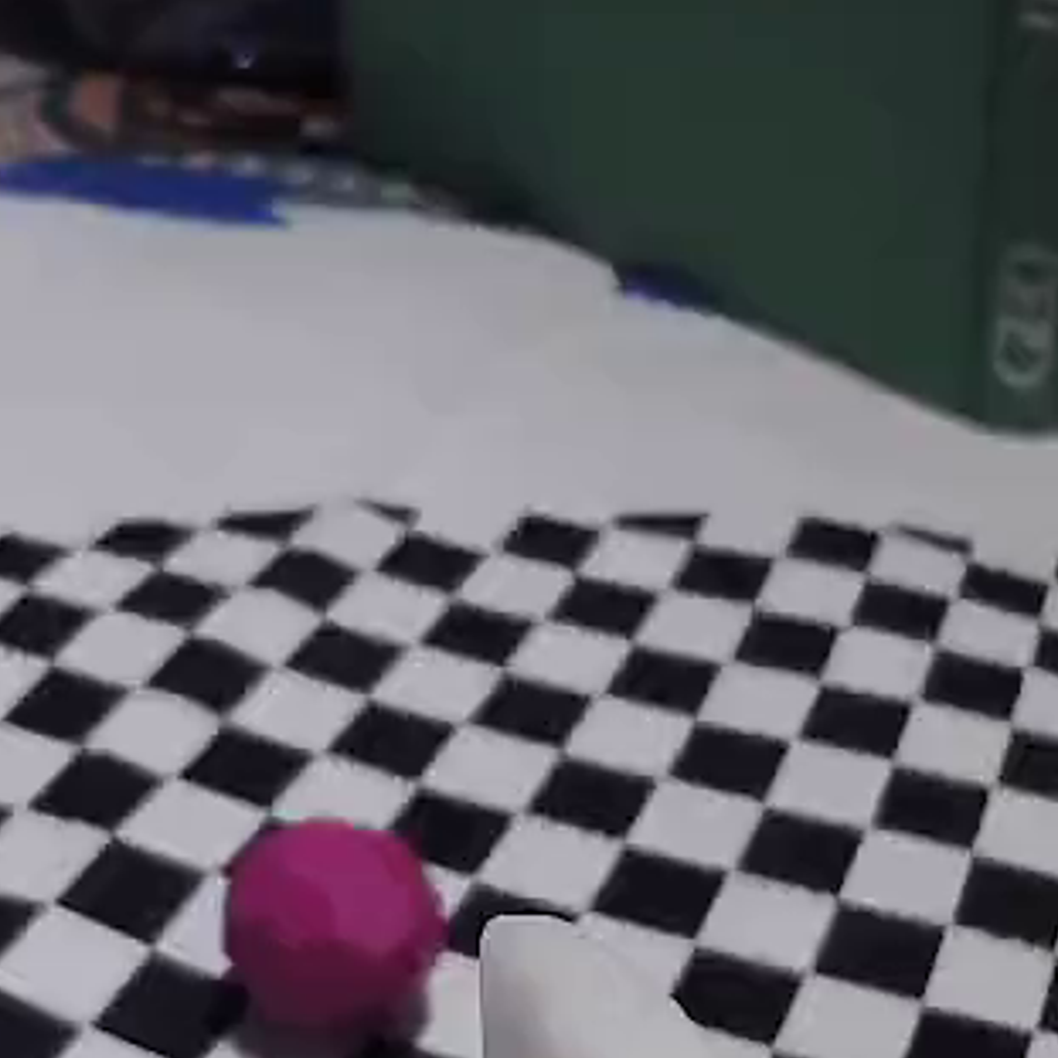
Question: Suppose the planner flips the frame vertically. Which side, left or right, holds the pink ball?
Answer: left

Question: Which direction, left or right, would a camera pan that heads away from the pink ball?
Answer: right

